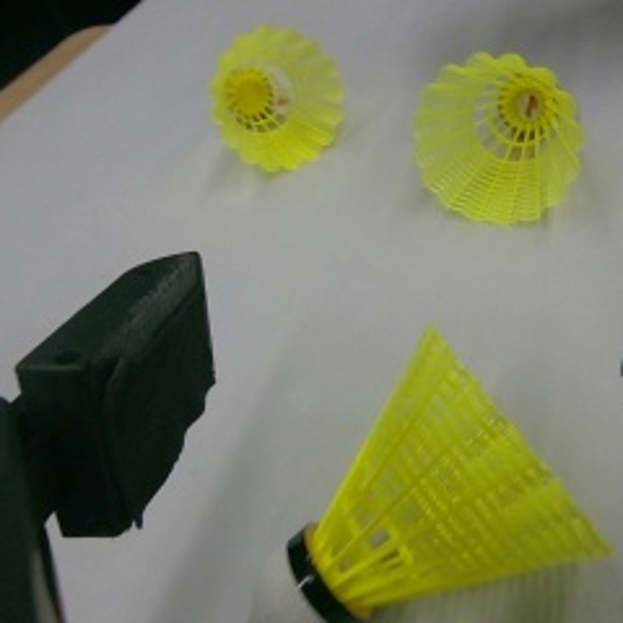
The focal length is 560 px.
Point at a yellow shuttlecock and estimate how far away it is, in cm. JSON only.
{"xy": [276, 84], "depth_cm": 28.5}
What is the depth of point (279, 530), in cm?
16.6
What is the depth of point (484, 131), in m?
0.227
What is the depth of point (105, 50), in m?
0.453
